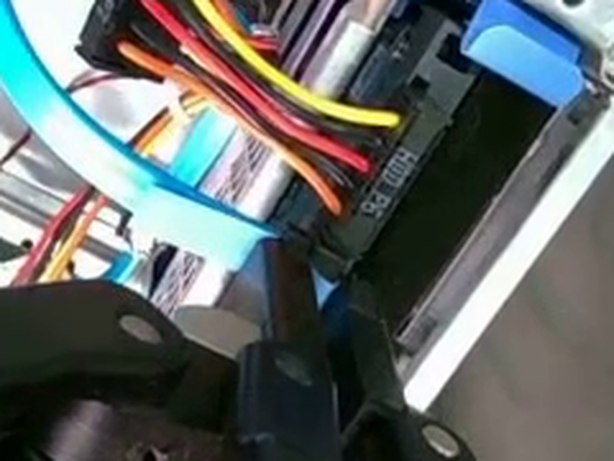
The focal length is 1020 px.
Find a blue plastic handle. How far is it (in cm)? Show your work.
Pixel: (543, 24)
Endpoints: (471, 13), (584, 89)
Apparent size = √((584 − 471)² + (89 − 13)²) = 136 px
Physical size ≈ 1.8 cm
Depth = focal length × physical size / apparent size = 1020 × 1.8 / 136 = 13.5 cm
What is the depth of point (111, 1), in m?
0.145
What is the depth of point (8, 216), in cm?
31.2
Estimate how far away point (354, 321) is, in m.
0.142
